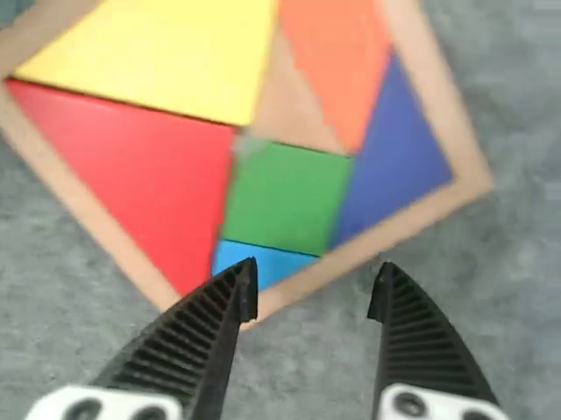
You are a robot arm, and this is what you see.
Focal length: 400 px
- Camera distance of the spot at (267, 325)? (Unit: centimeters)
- 16.5 cm
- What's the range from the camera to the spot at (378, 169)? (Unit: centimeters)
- 14.0 cm
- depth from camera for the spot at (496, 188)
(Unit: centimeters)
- 15.0 cm
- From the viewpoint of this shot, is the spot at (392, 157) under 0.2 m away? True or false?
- true
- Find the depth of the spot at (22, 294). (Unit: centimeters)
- 15.4 cm
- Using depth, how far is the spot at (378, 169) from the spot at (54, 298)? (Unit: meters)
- 0.132 m
